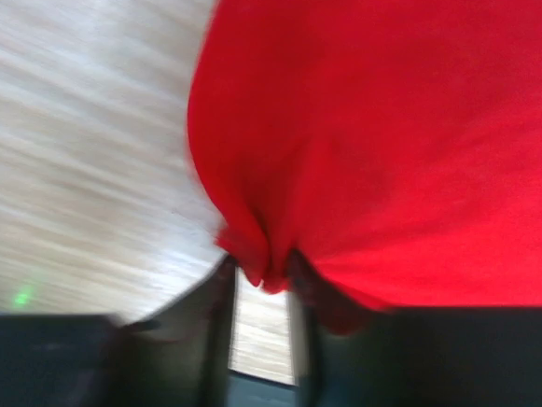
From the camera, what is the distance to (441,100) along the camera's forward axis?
0.108 metres

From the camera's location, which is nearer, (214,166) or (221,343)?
(221,343)

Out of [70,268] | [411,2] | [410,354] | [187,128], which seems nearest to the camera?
[410,354]

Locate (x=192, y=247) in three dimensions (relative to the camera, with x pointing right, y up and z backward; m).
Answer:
(-0.031, -0.017, -0.143)

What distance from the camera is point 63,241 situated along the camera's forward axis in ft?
0.467

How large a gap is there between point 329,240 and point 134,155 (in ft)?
0.250

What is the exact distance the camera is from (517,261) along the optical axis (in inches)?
5.91

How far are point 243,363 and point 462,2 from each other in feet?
0.603

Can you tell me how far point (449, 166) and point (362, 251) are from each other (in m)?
0.045

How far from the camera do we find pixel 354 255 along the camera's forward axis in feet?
0.477

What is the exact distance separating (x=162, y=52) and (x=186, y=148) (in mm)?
29

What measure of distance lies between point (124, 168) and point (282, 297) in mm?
85

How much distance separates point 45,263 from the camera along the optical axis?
0.150 meters

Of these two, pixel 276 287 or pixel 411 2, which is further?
pixel 276 287

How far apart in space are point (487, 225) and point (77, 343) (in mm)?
147

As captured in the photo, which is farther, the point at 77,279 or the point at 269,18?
the point at 77,279

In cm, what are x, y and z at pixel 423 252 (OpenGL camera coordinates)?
(6.2, -2.0, -14.6)

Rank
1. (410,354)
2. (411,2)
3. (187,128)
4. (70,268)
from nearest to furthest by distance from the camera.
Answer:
(410,354), (411,2), (187,128), (70,268)

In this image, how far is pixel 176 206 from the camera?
0.131m

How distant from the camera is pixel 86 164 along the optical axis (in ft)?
0.396

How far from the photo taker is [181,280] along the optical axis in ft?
0.510

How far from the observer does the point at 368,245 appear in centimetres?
14.3

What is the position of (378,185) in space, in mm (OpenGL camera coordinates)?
(37, 6, -128)
